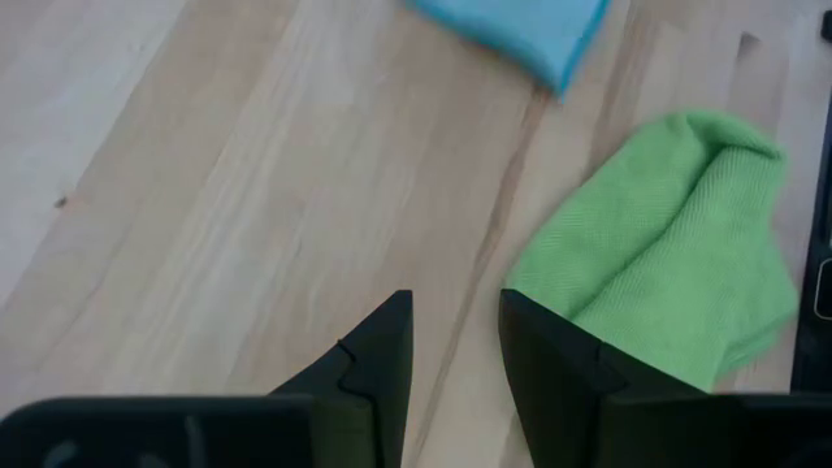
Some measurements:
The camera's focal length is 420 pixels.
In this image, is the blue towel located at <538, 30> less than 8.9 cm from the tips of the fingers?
no
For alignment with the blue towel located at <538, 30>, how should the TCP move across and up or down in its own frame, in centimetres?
6.3 cm to the right / 8.8 cm up
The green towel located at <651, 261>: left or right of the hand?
right
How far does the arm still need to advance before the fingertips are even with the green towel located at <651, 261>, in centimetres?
about 11.4 cm
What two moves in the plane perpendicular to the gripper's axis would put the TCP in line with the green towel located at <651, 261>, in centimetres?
11.6 cm to the right / 3.5 cm down
